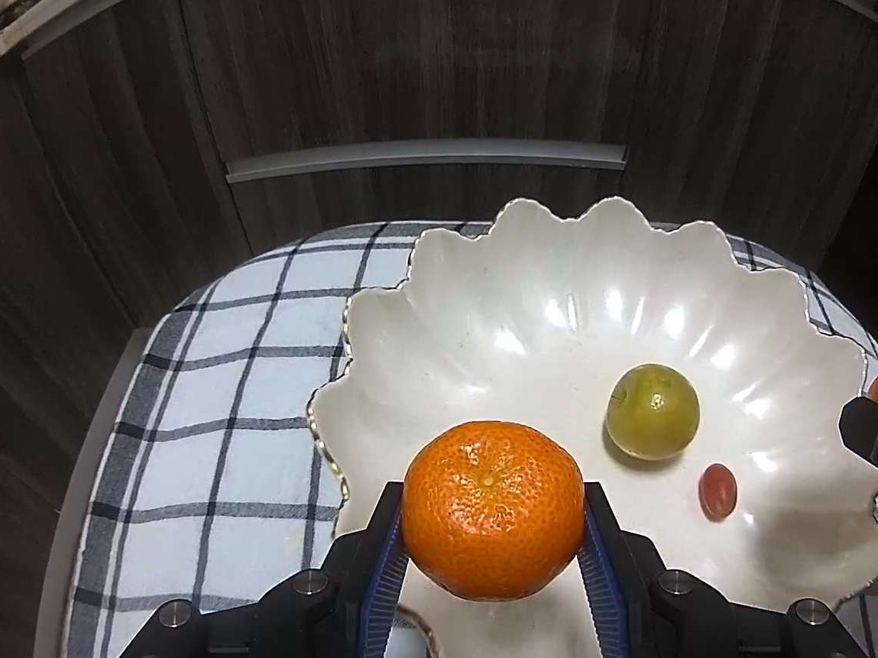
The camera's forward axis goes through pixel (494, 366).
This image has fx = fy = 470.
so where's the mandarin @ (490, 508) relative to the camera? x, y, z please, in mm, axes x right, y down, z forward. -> (0, 26, 91)
